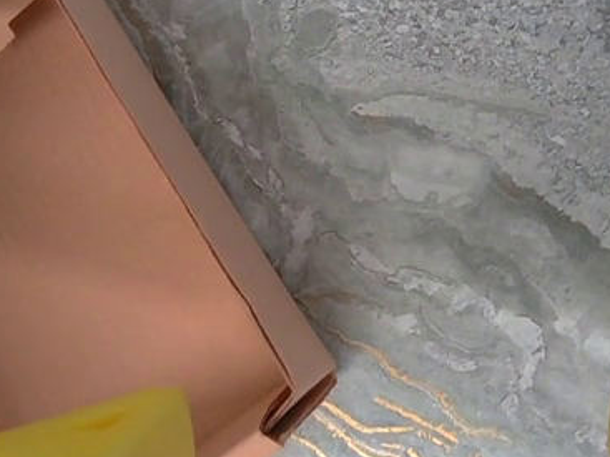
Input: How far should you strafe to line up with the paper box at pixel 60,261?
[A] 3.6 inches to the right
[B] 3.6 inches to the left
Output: B
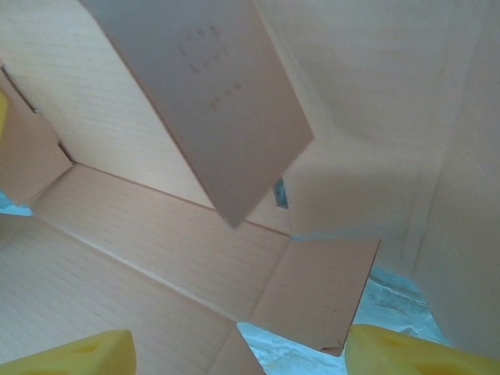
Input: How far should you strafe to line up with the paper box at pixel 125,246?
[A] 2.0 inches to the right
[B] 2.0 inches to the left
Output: B
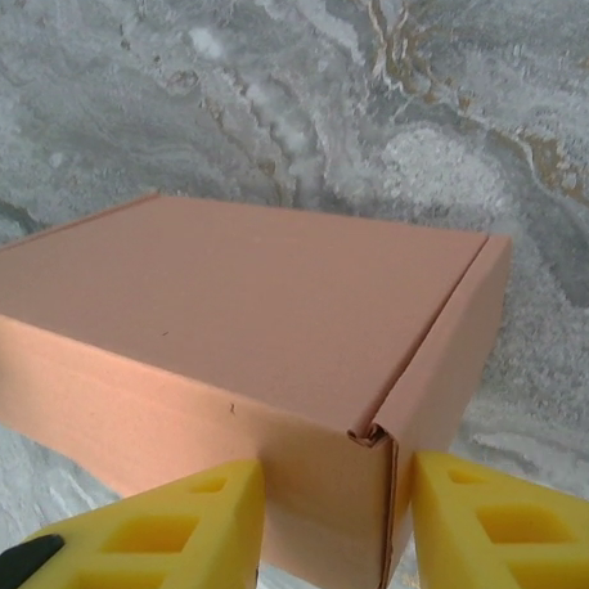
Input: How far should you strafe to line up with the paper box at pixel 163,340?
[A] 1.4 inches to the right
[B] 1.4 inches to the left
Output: B
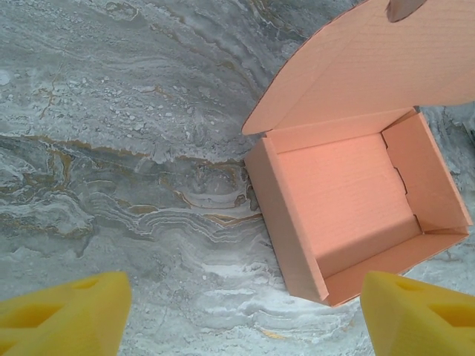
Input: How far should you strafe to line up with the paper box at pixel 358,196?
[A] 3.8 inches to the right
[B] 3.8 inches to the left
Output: A
